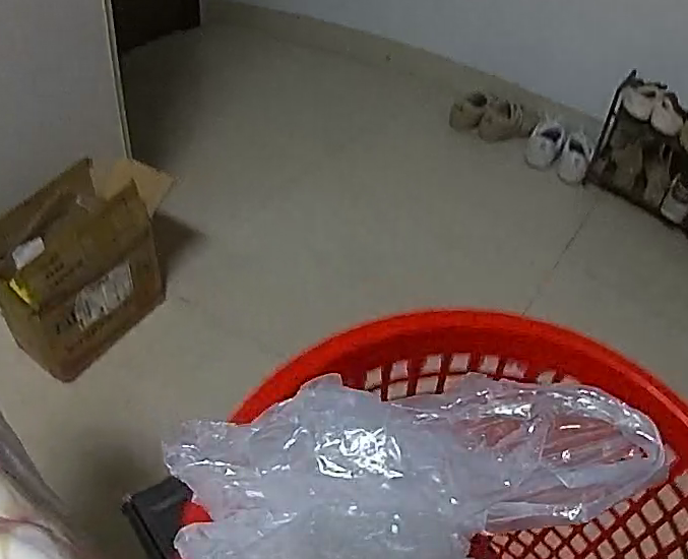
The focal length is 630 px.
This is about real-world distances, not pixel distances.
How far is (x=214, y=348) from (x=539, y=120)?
3.813ft

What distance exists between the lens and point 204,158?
1.516 m

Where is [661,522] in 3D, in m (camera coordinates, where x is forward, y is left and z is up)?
(0.220, -0.132, -0.093)

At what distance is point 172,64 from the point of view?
1949mm

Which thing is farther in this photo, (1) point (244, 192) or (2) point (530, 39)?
(2) point (530, 39)

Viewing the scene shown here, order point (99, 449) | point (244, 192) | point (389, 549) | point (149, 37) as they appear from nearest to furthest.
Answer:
point (389, 549), point (99, 449), point (244, 192), point (149, 37)

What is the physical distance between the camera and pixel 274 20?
2.140 metres

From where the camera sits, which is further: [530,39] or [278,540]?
[530,39]

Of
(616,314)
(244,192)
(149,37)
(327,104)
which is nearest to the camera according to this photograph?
(616,314)

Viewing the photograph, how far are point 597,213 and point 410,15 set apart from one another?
0.884 m

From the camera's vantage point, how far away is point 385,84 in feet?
6.159

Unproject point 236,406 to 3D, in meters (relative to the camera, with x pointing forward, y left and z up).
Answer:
(0.994, 0.176, -0.203)

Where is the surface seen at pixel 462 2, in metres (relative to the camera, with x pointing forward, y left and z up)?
(1.749, -0.349, 0.855)

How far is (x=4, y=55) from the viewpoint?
800 mm

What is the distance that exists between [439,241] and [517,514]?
4.100 feet

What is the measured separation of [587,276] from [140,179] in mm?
926

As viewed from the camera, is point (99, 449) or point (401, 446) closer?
point (401, 446)

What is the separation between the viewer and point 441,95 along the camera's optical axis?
1860 millimetres

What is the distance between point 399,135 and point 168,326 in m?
0.855

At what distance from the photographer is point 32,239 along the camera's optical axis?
0.959 metres

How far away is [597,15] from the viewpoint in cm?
153.0

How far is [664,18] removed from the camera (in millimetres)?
1411

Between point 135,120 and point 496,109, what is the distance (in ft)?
3.246
